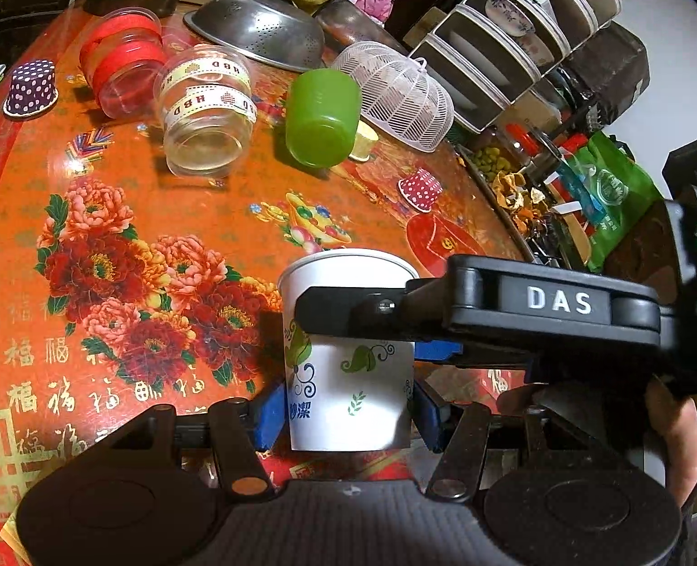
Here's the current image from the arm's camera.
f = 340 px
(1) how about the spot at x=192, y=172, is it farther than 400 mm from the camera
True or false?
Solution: False
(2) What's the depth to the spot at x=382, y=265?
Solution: Looks like 135 mm.
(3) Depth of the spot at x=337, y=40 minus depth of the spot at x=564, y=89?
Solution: Approximately -167 mm.
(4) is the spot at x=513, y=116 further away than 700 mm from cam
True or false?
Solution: True
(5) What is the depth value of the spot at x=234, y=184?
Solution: Roughly 226 mm from the viewpoint.
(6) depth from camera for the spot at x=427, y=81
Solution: Roughly 423 mm from the viewpoint.
